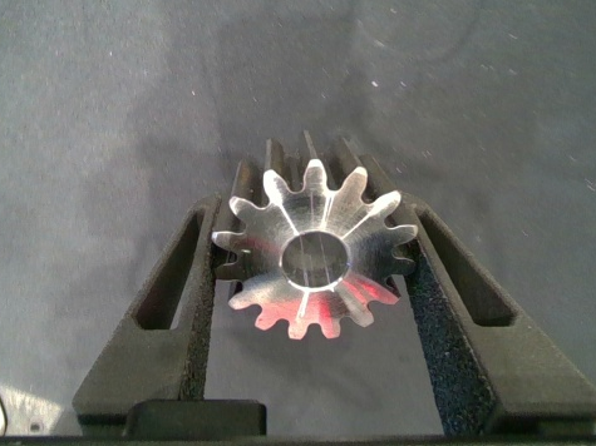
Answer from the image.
**Question:** Do you have the larger gear in sight?
**Answer:** Yep

